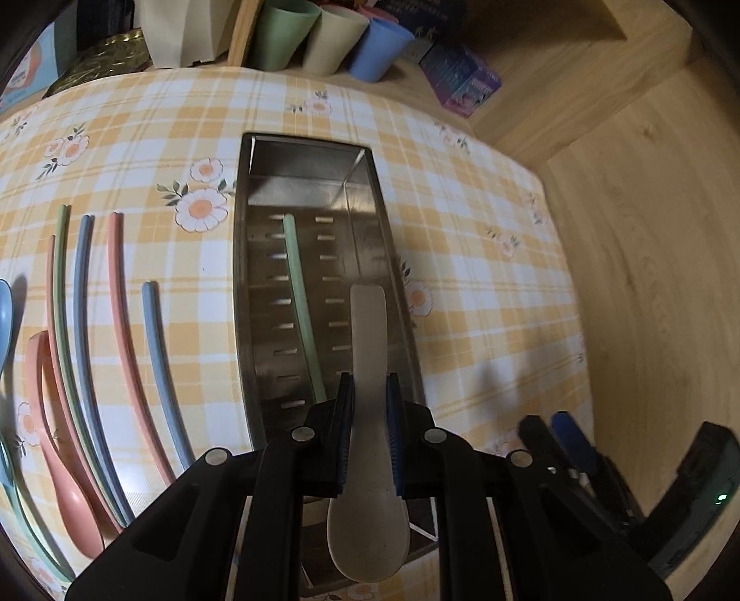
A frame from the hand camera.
point [296, 350] camera range: 171 mm
depth of point [318, 209]: 207 mm
3D dist point [566, 303] to point [477, 187]: 222 mm
sensor-to-point [497, 266] distance: 291 mm
point [296, 350] to point [497, 266] dist: 235 mm
